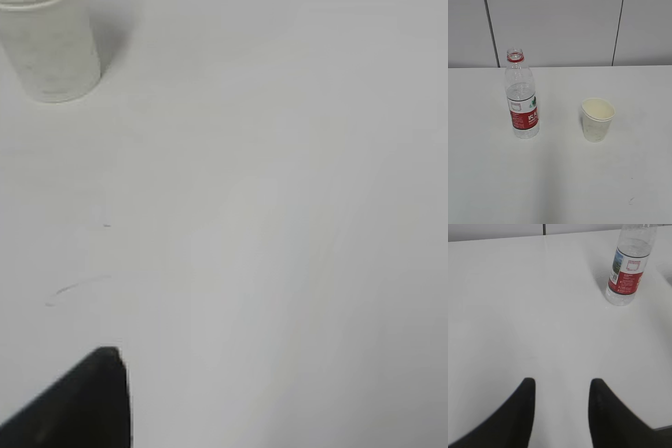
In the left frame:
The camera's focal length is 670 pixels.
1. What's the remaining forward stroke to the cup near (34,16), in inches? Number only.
12.1
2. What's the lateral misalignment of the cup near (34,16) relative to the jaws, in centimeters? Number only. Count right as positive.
-14.7
